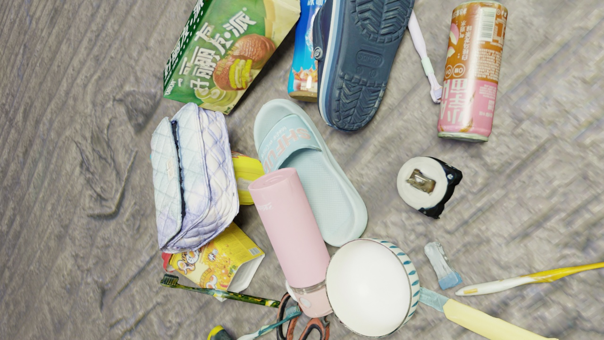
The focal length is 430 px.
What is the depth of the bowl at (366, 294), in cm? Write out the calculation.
Edge pixels: (372, 238), (372, 337)
Physical size across the view ≈ 12.2 cm
Apparent size = 337 - 238 = 99 px
Distance = focal length × physical size / apparent size = 430 × 12.2 / 99 = 53.0 cm
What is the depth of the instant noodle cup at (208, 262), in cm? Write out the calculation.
Edge pixels: (167, 271), (243, 231)
Physical size across the view ≈ 13.7 cm
Apparent size = √((243 - 167)² + (271 - 231)²) = 86 px
Distance = focal length × physical size / apparent size = 430 × 13.7 / 86 = 68.5 cm
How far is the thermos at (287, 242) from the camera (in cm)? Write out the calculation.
Edge pixels: (269, 172), (326, 315)
Physical size across the view ≈ 20.4 cm
Apparent size = √((326 - 269)² + (315 - 172)²) = 154 px
Distance = focal length × physical size / apparent size = 430 × 20.4 / 154 = 57.0 cm
